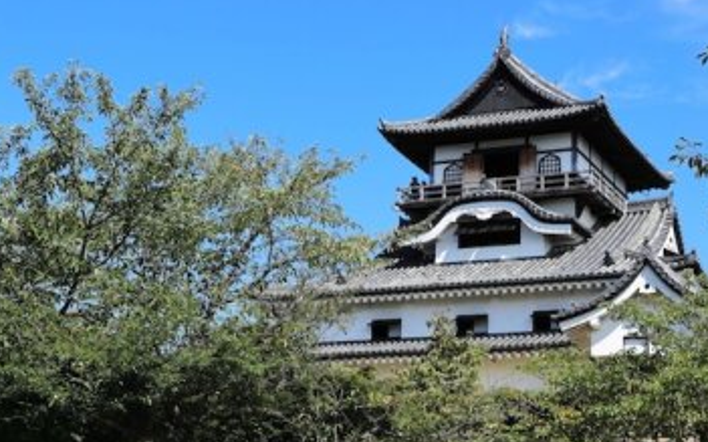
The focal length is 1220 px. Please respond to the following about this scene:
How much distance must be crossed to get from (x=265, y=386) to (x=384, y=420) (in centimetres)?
292

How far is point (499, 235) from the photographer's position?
39818mm

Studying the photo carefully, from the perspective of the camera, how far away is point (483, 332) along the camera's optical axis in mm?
37397

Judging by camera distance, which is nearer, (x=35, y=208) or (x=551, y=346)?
(x=35, y=208)

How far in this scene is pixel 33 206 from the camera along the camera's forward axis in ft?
60.2

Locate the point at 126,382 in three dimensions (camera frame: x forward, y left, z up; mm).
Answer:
(16944, 3169, -2244)

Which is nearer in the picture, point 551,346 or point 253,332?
point 253,332

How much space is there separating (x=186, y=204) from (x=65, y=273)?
2083 mm

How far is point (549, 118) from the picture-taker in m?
40.2

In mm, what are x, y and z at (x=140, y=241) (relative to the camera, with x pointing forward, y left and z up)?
(18474, 3232, -306)

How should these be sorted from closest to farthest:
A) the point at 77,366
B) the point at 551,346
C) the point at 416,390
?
the point at 77,366 → the point at 416,390 → the point at 551,346

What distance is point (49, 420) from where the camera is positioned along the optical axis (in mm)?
16923

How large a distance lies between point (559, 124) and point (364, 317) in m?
9.16

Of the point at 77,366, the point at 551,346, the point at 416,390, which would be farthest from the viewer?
the point at 551,346

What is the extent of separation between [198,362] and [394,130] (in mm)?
27229

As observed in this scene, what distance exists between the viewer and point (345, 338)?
128ft

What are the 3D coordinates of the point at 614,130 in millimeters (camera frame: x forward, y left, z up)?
(41370, -8761, 3052)

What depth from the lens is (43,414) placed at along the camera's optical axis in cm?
1677

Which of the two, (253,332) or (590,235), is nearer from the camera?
(253,332)

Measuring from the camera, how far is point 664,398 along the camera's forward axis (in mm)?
17166

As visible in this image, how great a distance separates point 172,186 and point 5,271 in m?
2.79

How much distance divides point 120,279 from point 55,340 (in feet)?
4.39

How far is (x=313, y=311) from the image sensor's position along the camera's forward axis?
721 inches
